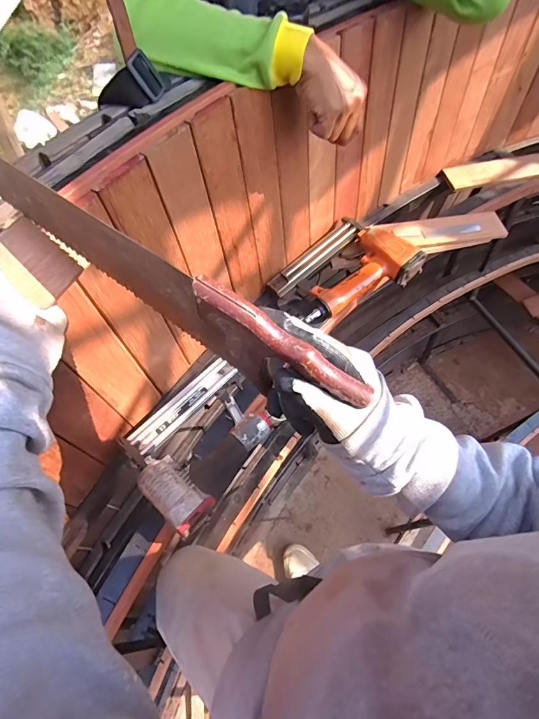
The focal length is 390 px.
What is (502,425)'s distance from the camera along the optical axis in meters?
1.48

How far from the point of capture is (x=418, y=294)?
3.924 ft

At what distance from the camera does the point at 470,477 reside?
0.34 m

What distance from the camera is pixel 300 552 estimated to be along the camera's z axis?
1.22m

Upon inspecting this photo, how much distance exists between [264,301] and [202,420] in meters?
0.29

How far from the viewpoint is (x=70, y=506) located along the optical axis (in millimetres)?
547

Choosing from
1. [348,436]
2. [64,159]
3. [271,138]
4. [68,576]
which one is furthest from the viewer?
[271,138]

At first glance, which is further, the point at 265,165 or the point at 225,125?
the point at 265,165

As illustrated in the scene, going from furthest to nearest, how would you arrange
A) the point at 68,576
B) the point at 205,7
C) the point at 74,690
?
the point at 205,7, the point at 68,576, the point at 74,690

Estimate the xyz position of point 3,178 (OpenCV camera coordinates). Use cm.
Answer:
(-21.1, -14.3, 30.9)

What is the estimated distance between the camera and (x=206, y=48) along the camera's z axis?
449mm

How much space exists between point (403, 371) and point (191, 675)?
1.25 meters

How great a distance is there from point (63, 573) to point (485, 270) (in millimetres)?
1235

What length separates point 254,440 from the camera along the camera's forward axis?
573 millimetres

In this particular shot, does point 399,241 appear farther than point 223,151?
Yes

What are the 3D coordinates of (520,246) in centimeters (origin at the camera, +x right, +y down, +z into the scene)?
(80.8, -36.5, 125.8)

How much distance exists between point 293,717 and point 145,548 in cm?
35.8

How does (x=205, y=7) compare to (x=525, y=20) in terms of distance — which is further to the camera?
(x=525, y=20)

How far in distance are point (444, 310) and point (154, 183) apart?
1276 millimetres

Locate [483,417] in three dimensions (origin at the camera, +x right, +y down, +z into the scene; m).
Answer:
(0.820, 0.221, 1.493)

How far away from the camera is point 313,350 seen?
0.987ft

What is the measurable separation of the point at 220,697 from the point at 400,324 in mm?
870

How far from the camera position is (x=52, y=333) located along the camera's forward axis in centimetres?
31.5
